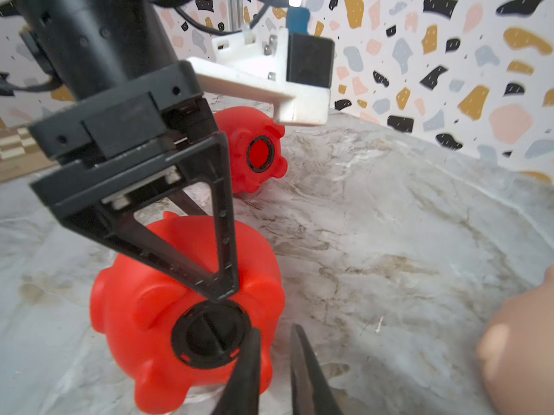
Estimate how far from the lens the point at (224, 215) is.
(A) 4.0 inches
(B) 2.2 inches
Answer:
A
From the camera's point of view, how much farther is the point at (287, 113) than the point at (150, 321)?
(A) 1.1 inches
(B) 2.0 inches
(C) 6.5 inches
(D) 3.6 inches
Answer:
A
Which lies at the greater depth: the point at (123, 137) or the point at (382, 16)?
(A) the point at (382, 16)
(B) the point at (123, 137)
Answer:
A
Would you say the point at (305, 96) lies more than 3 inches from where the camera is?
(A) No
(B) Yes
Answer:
B
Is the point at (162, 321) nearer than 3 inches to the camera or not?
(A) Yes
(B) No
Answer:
B
